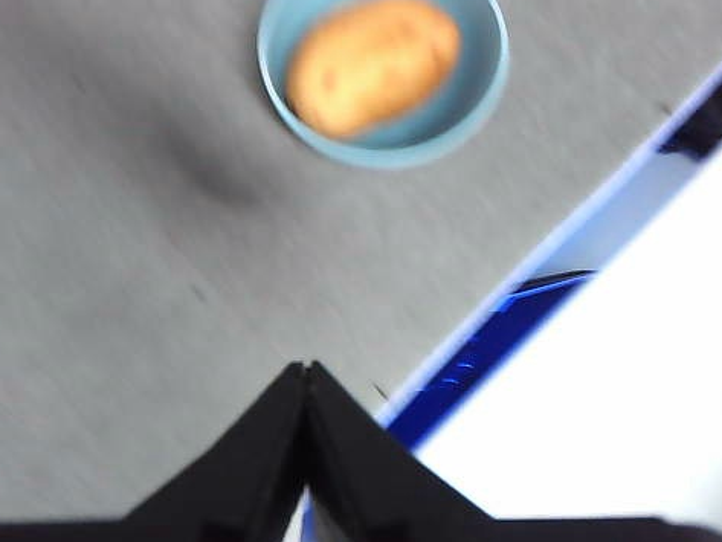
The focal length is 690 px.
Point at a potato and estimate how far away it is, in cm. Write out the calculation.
Position in the image: (382, 52)
Endpoints: (288, 100), (454, 22)
Span in the image = √((454 - 288)² + (100 - 22)²) = 183 px
Actual span ≈ 9.5 cm
Distance = focal length × actual span / span in the image = 690 × 9.5 / 183 = 35.8 cm
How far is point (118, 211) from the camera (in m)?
0.390
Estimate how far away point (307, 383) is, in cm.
11.9
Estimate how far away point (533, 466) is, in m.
0.345
